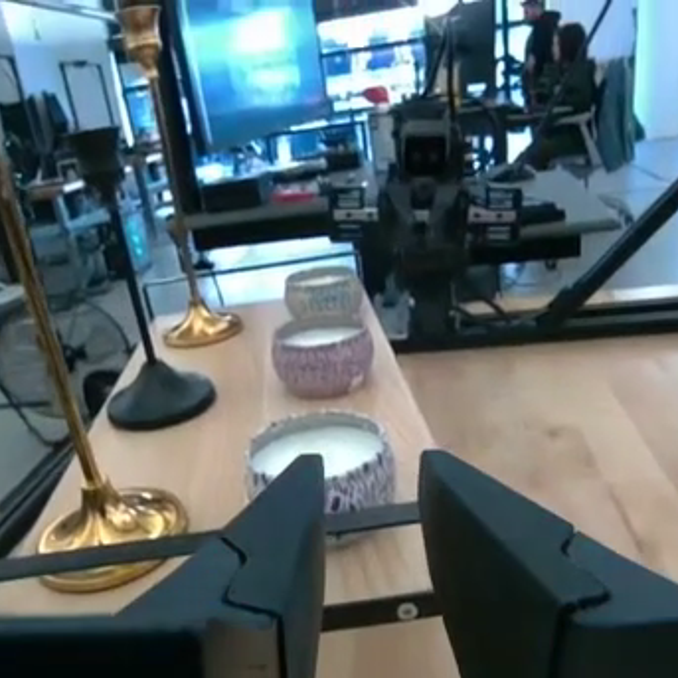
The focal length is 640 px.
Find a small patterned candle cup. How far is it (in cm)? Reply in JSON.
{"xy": [325, 346], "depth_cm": 36.8}
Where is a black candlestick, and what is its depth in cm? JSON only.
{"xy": [170, 394], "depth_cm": 38.8}
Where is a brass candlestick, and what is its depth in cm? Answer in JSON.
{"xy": [123, 514], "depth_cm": 27.3}
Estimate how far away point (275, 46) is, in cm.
121.1
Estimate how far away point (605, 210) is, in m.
1.078
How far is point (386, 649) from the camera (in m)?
0.386
